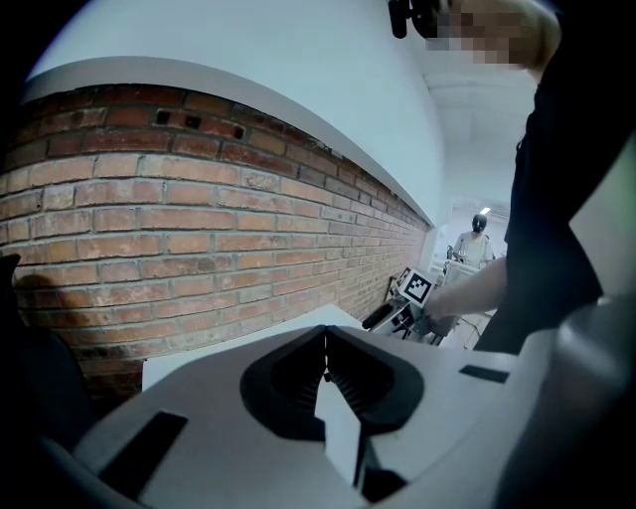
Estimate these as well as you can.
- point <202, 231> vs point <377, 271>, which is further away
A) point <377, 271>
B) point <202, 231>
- A
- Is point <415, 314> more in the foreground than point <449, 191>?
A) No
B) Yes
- B
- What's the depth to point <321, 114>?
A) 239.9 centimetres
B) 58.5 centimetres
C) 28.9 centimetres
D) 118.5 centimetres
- C
